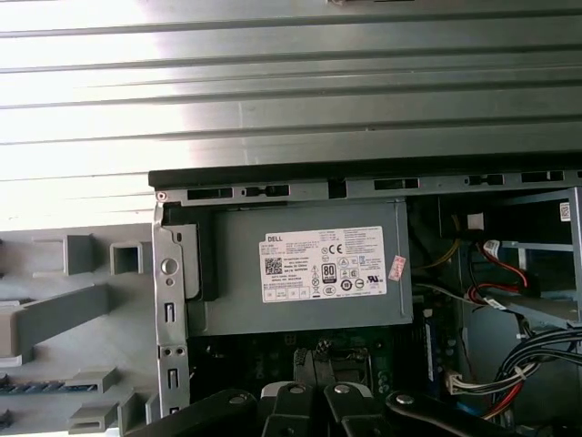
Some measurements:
distance camera to the spot at pixel (64, 210): 0.38 m
camera depth of the spot at pixel (67, 271): 0.33 m
the spot at pixel (561, 185) depth from viewpoint: 0.22 m
the spot at pixel (273, 171) depth (from camera): 0.21 m
the spot at pixel (22, 367) camera range: 0.36 m
viewer distance to the spot at pixel (112, 368): 0.37 m
measured depth of the spot at pixel (461, 377): 0.34 m
